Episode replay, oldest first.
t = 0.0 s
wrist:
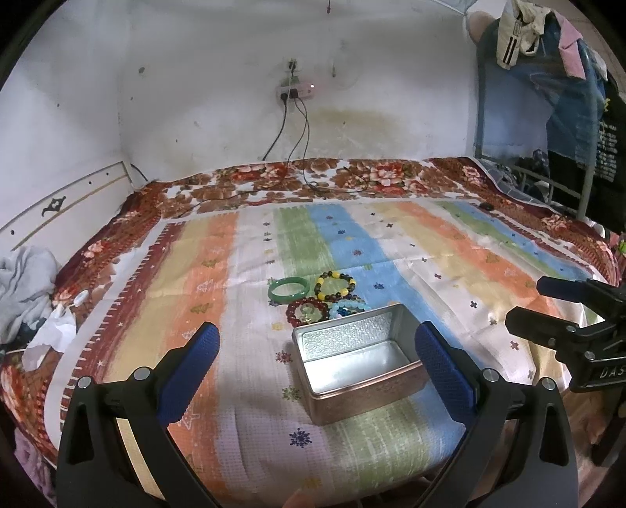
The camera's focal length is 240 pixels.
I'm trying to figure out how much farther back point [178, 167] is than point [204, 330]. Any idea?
Approx. 973 mm.
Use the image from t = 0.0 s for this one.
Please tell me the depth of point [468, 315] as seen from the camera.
Approx. 344 mm.
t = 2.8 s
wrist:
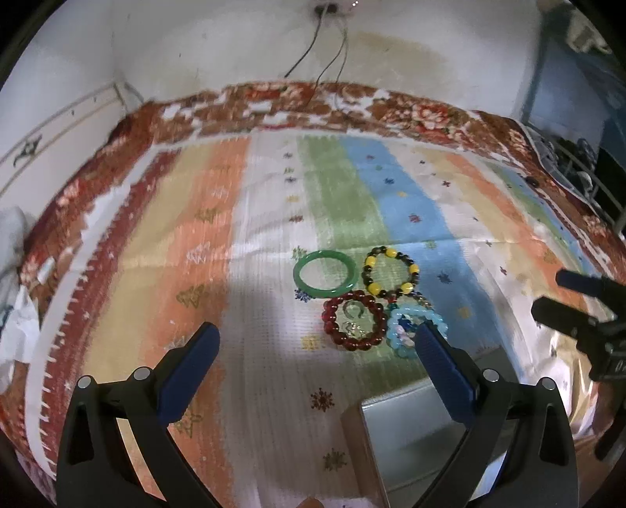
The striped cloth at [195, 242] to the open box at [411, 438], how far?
Approx. 327 mm.
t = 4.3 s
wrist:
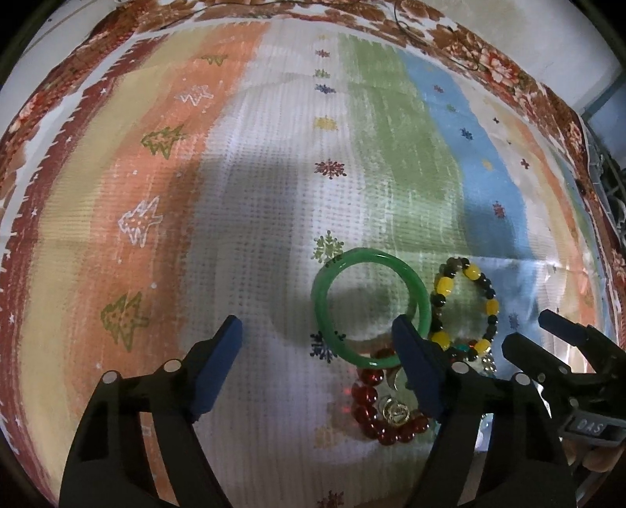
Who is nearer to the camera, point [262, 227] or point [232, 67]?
Point [262, 227].
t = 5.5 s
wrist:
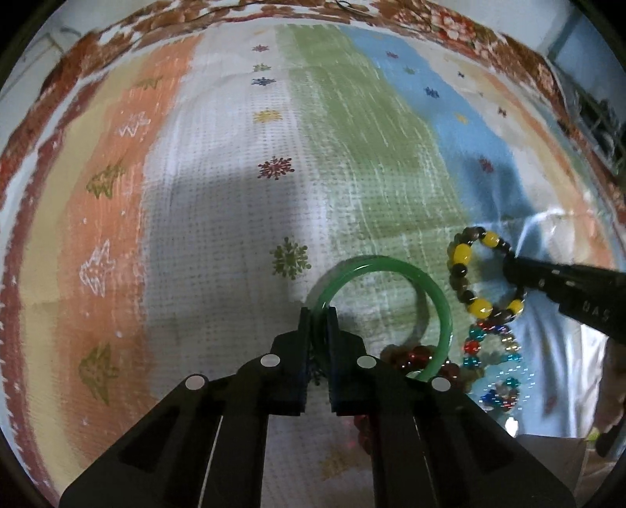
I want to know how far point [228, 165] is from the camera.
Approx. 141 mm.
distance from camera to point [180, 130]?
Approx. 148 mm.
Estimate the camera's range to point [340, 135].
Approx. 161 mm.
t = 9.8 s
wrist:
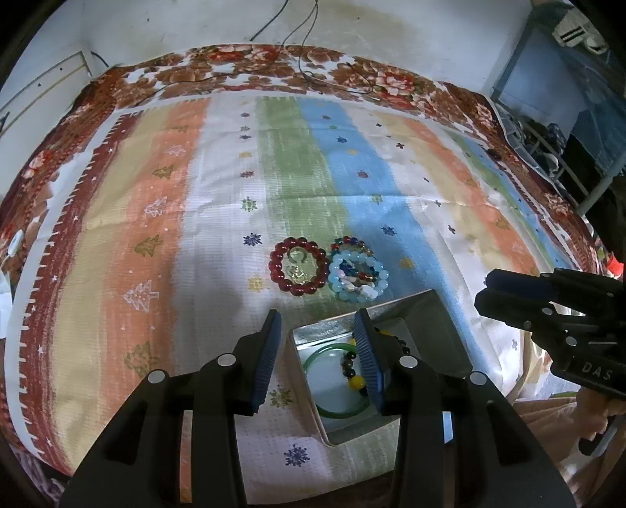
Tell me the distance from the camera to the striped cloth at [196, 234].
Approx. 263 mm.
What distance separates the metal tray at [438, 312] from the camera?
Approx. 204 mm.
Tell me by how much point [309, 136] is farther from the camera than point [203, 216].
Approx. 152 mm.
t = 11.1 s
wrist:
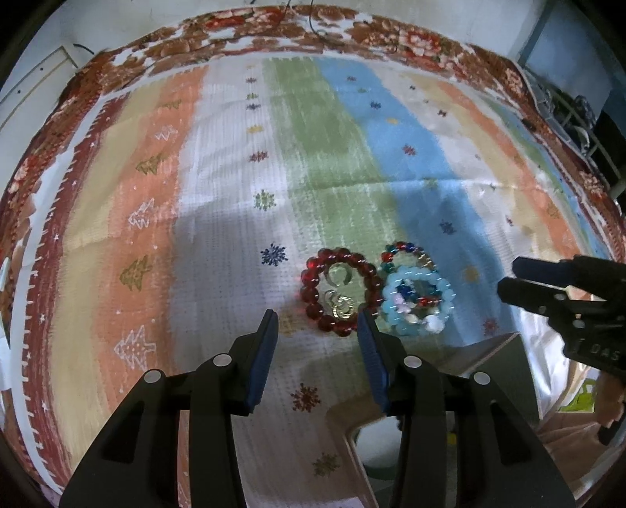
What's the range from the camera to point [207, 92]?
Approx. 301 mm.
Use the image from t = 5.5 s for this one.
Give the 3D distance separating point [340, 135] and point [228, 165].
Approx. 83 mm.
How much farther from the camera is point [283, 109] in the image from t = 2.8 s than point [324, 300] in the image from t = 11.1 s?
512 mm.
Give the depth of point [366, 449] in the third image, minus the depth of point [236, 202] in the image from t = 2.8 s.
-248 mm.
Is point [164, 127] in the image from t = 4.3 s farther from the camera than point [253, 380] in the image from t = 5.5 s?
Yes.
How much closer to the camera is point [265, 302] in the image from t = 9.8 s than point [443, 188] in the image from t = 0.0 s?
823 mm.
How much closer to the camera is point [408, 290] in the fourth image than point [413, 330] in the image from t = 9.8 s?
112 mm.
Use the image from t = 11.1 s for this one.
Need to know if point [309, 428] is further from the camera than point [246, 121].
No.
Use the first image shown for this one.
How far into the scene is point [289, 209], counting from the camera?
Approx. 798 mm.
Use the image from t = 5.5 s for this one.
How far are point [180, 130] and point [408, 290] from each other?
Approx. 201 mm.
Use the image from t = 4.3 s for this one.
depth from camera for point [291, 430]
Approx. 112 mm.
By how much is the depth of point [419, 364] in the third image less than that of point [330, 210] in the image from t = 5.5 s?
58 mm.
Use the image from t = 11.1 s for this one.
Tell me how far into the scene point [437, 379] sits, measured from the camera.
Approx. 66 mm.
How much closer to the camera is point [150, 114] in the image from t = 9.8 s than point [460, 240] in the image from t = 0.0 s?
185 mm.
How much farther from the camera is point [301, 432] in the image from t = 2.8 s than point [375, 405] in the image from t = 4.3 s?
38 mm.
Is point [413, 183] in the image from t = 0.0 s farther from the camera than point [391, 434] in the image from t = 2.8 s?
Yes.
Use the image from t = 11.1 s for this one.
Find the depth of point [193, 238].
Approx. 197 mm.
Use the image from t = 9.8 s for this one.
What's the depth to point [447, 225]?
Approx. 375 mm.
